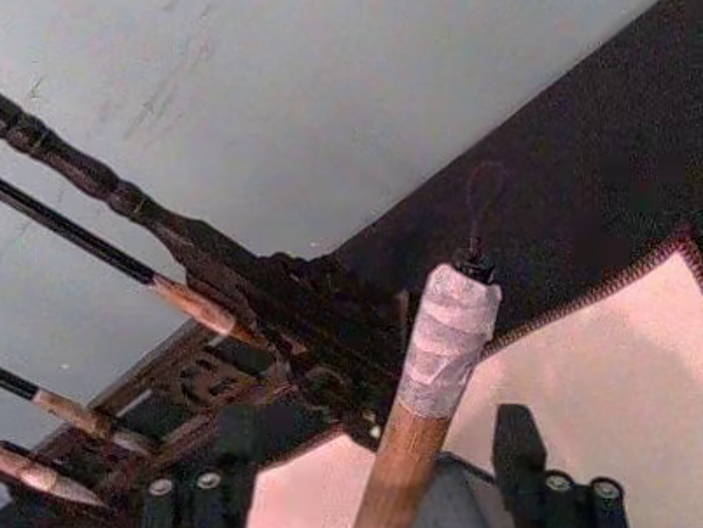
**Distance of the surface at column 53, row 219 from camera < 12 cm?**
No

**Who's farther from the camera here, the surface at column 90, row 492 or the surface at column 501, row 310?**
The surface at column 90, row 492

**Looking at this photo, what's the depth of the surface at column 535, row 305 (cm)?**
About 29.9 cm

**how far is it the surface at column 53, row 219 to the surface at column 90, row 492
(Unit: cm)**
About 22.7 cm

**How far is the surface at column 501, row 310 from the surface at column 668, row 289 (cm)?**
About 8.4 cm

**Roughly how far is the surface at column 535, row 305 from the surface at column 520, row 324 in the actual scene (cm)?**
About 1.1 cm

